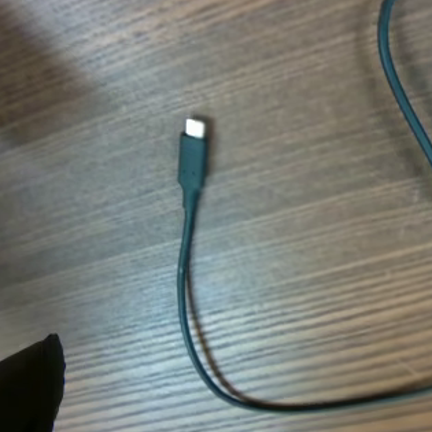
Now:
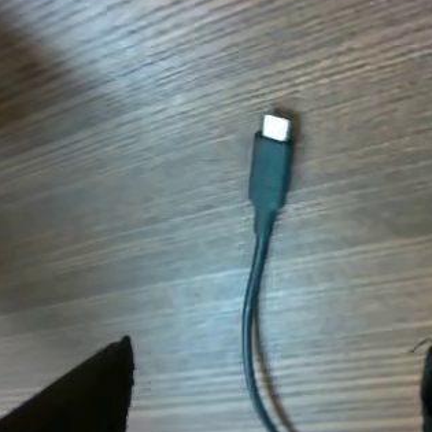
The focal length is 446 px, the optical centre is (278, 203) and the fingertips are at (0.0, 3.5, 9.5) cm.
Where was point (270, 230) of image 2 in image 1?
[195, 207]
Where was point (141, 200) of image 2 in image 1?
[96, 189]
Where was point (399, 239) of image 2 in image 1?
[289, 208]
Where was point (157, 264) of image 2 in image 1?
[108, 240]
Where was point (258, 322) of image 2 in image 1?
[190, 285]
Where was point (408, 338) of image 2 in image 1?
[304, 287]
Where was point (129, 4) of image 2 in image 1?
[88, 42]
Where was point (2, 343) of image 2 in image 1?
out of view
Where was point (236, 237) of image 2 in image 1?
[170, 215]
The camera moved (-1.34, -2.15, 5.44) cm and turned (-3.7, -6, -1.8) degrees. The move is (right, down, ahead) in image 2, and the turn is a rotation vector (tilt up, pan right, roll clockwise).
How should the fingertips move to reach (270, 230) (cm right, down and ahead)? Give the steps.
Same point in image 1: (195, 207)
Lens distortion: small
Without the rotation = (195, 207) rotated by (3.7, 6, 1.8) degrees = (243, 176)
Parallax in y = 176 − 230 = -54 px
Pixels from centre = 176 − 203 = -27 px
Depth = (focal length × move down − pixels from centre × move ahead) ÷ parallax = (446 × (-2.15) − (-27) × 5.44) ÷ (-54) = (-958.9 − (-146.88)) ÷ (-54) = -812.02 ÷ (-54) = 15.0 cm
Right of the camera = (x − centre x) × depth ÷ focal length = (270 − 278) × 15.0 ÷ 446 = -0.3 cm
Down from the camera = (y − centre y) × depth ÷ focal length = (230 − 203) × 15.0 ÷ 446 = 0.9 cm
Offset = (right, down, depth) − fingertips = (-0.3, 0.9, 15.0) − (0.0, 3.5, 9.5) = (-0.3, -2.6, 5.5) cm
Between the fingers? no
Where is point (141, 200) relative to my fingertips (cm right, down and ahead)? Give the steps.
Same point in image 1: (96, 189)
Lens distortion: small
Without the rotation = (96, 189) rotated by (3.7, 6, 1.8) degrees = (149, 156)
Parallax in y = 156 − 200 = -44 px
Pixels from centre = 156 − 203 = -47 px
Depth = (focal length × move down − pixels from centre × move ahead) ÷ parallax = (446 × (-2.15) − (-47) × 5.44) ÷ (-44) = (-958.9 − (-255.68)) ÷ (-44) = -703.22 ÷ (-44) = 16.0 cm
Right of the camera = (x − centre x) × depth ÷ focal length = (141 − 278) × 16.0 ÷ 446 = -4.9 cm
Down from the camera = (y − centre y) × depth ÷ focal length = (200 − 203) × 16.0 ÷ 446 = -0.1 cm
Offset = (right, down, depth) − fingertips = (-4.9, -0.1, 16.0) − (0.0, 3.5, 9.5) = (-4.9, -3.6, 6.5) cm
Between the fingers? no
